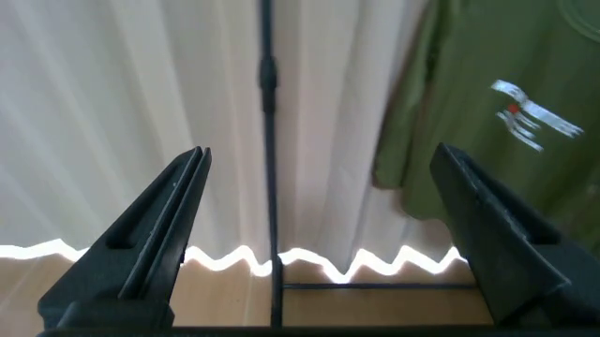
Camera distance of pixel 383,247? In metres, please. Leave out the unit.
1.081

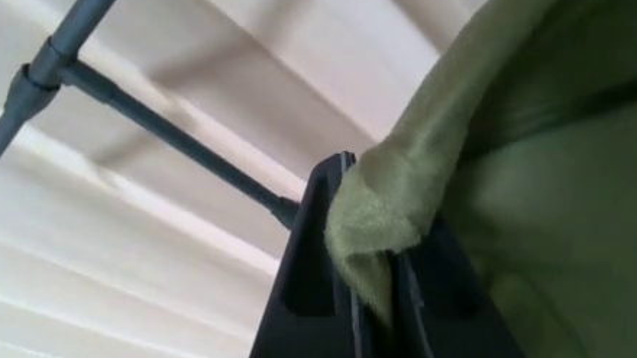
Camera distance of pixel 146,200? In metres, please. Leave out the unit.
0.735

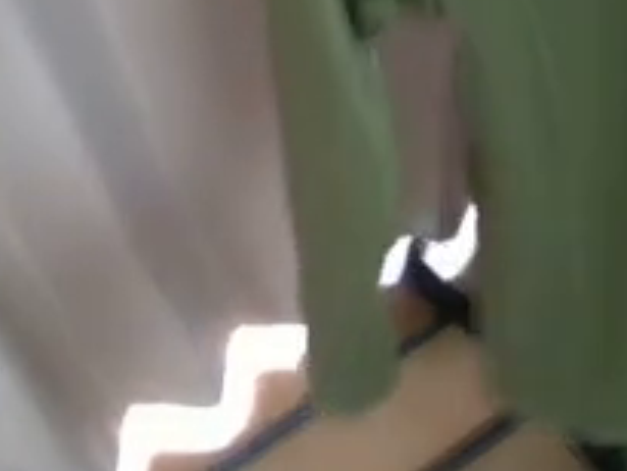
Camera distance of pixel 172,194? In metres, please. Leave out the unit.
0.979

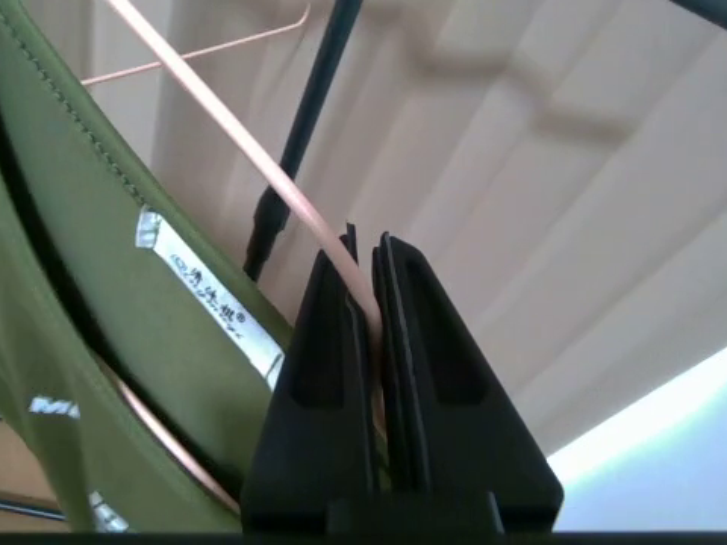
Camera distance of pixel 653,24? In metres, please. Leave out the unit.
0.550

